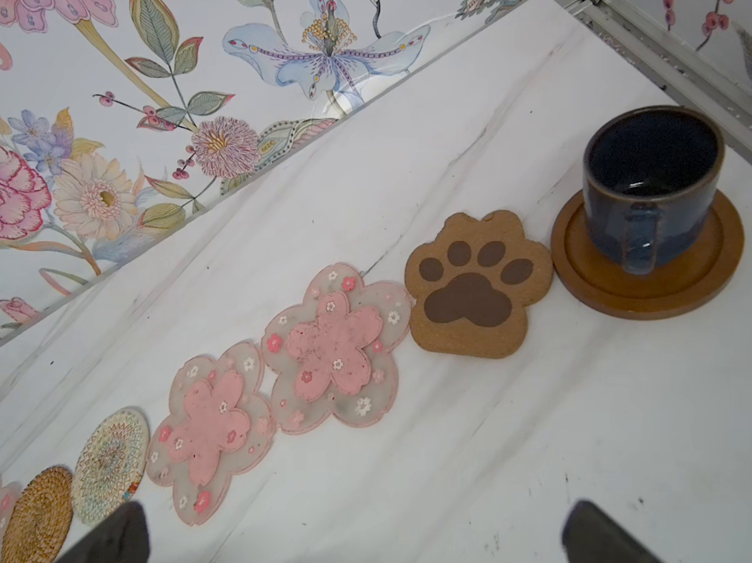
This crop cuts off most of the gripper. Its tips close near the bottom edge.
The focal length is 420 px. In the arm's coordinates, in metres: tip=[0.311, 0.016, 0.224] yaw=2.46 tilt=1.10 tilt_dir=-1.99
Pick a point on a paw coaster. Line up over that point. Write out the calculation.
Paw coaster: at (478, 275)
Spot straight below the gripper: (508, 555)
Gap right in the picture: about 0.014 m, ignoring height (the point only appears left of the landing spot because of the viewpoint)
Gap up in the picture: about 0.179 m
Picture right, in the arm's axes = (cos(yaw), sin(yaw)) = (cos(2.46), sin(2.46)) = (-0.777, 0.630)
Picture up, in the arm's axes = (-sin(yaw), cos(yaw)) = (-0.630, -0.777)
Move = gap right * picture right + gap up * picture up = 0.014 * (-0.777, 0.630) + 0.179 * (-0.630, -0.777) = (-0.124, -0.130) m
Target = tip + move = (0.311, 0.016) + (-0.124, -0.130) = (0.187, -0.114) m
Length of the move = sqrt((-0.124)^2 + (-0.130)^2) = 0.180 m
Lined up before the move (within 0.02 m)? 0.180 >= 0.02, so no
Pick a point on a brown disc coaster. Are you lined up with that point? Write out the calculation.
Brown disc coaster: at (684, 282)
Spot straight below the gripper: (508, 555)
Gap right in the picture: about 0.136 m
Gap up in the picture: about 0.134 m
Picture right, in the arm's axes = (cos(yaw), sin(yaw)) = (cos(2.46), sin(2.46)) = (-0.777, 0.630)
Picture up, in the arm's axes = (-sin(yaw), cos(yaw)) = (-0.630, -0.777)
Move = gap right * picture right + gap up * picture up = 0.136 * (-0.777, 0.630) + 0.134 * (-0.630, -0.777) = (-0.190, -0.018) m
Target = tip + move = (0.311, 0.016) + (-0.190, -0.018) = (0.121, -0.002) m
Length of the move = sqrt((-0.190)^2 + (-0.018)^2) = 0.191 m
Lined up (within 0.02 m)? 0.191 >= 0.02, so no
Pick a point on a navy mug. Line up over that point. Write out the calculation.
Navy mug: at (654, 154)
Spot straight below the gripper: (508, 555)
Gap right in the picture: about 0.136 m
Gap up in the picture: about 0.191 m
Picture right, in the arm's axes = (cos(yaw), sin(yaw)) = (cos(2.46), sin(2.46)) = (-0.777, 0.630)
Picture up, in the arm's axes = (-sin(yaw), cos(yaw)) = (-0.630, -0.777)
Move = gap right * picture right + gap up * picture up = 0.136 * (-0.777, 0.630) + 0.191 * (-0.630, -0.777) = (-0.226, -0.063) m
Target = tip + move = (0.311, 0.016) + (-0.226, -0.063) = (0.085, -0.047) m
Length of the move = sqrt((-0.226)^2 + (-0.063)^2) = 0.235 m
Lined up before the move (within 0.02 m)? 0.235 >= 0.02, so no
